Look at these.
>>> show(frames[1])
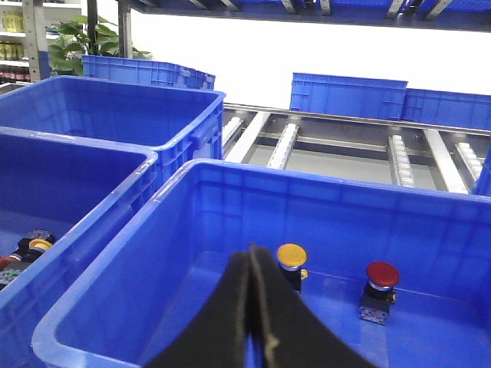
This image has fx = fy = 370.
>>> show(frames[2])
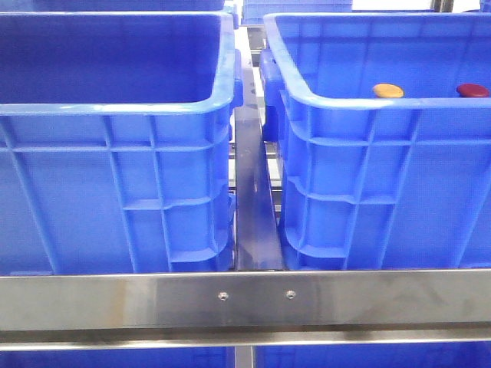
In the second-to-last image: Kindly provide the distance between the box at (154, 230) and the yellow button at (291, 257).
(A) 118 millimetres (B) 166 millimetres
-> B
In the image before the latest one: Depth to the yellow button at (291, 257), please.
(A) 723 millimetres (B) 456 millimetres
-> B
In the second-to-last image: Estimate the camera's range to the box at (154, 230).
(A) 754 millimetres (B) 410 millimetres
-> B
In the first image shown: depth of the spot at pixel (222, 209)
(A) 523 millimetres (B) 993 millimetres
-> A
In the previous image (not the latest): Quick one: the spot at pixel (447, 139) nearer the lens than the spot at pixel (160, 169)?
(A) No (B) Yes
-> A
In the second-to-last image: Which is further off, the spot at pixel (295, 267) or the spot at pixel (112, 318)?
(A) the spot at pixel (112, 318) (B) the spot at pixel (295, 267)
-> B
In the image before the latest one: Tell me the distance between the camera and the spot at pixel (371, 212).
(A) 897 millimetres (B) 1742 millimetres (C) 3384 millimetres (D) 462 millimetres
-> D
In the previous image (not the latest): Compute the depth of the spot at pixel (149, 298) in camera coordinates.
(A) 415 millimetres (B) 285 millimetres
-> A
